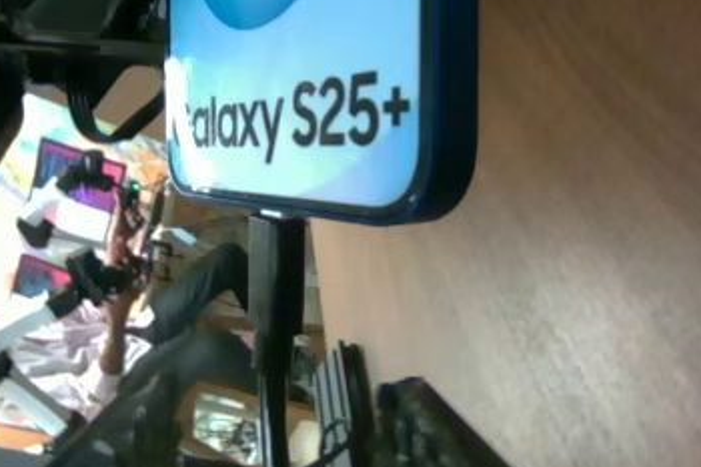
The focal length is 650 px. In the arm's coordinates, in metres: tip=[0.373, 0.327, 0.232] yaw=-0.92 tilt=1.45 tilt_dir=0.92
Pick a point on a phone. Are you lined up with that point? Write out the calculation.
Phone: at (321, 81)
Spot straight below the gripper: right of the image
Gap right in the image ≈ 0.041 m (measured in the arm's xy plane; from this camera angle, the point appears left of the landing spot)
Gap up in the image ≈ 0.021 m
Image right, in the arm's axes = (cos(yaw), sin(yaw)) = (cos(-0.92), sin(-0.92)) = (0.606, -0.796)
Image up, in the arm's axes = (-sin(yaw), cos(yaw)) = (0.796, 0.606)
Move = gap right × image right + gap up × image up = 0.041 × (0.606, -0.796) + 0.021 × (0.796, 0.606) = (0.042, -0.020) m
Goal = tip + move = (0.373, 0.327) + (0.042, -0.020) = (0.415, 0.307) m
Distance to move = √(0.042² + (-0.020)²) = 0.047 m
Lined up (within 0.02 m)? 0.047 ≥ 0.02, so no
